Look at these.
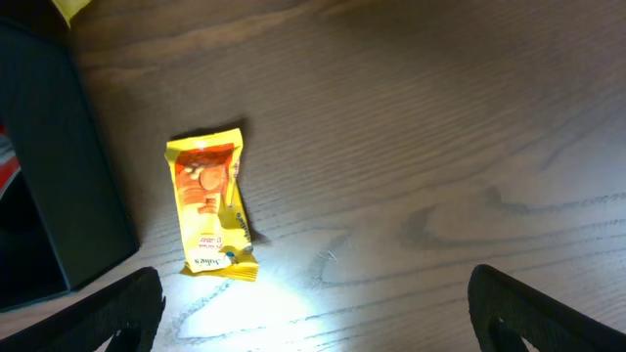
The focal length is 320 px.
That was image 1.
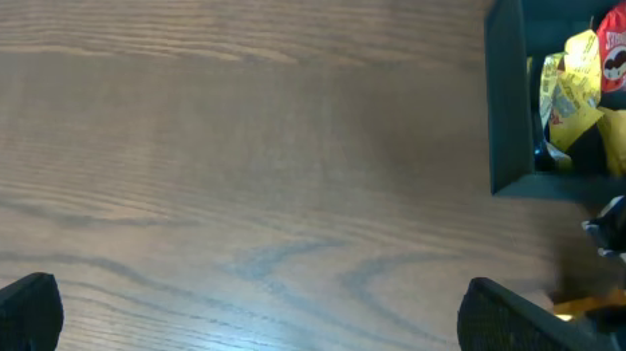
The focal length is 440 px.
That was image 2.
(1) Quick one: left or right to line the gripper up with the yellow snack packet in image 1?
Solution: left
